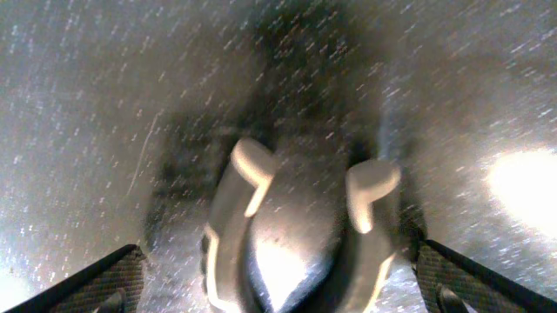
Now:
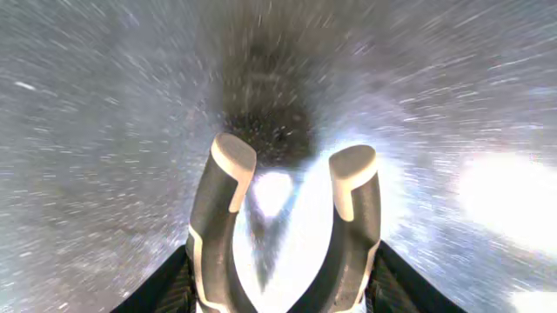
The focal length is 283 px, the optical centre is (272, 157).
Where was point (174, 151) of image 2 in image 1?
[134, 213]
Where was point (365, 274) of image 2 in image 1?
moved
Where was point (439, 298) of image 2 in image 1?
on the gripper
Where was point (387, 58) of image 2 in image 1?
[419, 102]
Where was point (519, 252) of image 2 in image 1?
out of view
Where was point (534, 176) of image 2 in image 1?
out of view
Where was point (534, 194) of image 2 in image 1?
out of view
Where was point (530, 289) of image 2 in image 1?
out of view
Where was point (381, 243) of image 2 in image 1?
on the gripper
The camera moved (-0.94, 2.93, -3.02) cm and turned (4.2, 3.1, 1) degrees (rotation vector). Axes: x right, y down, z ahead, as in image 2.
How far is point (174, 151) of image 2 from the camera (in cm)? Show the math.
In image 1: (134, 213)
Lens distortion: small
Corrected for the turn = (134, 213) rotated by (-4.2, -3.1, -1) degrees = (113, 240)
Disparity in y = 240 − 151 = 89 px
Pixels from centre = 240 − 157 = 83 px
Depth = (focal length × move down − pixels from centre × move ahead) / disparity = (283 × 2.93 − 83 × (-3.02)) / 89 = (829.19 − (-250.66)) / 89 = 1079.85 / 89 = 12.1 cm
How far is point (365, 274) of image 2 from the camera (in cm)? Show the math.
In image 1: it moved, so can't triangulate
Depth ≈ 8.5 cm
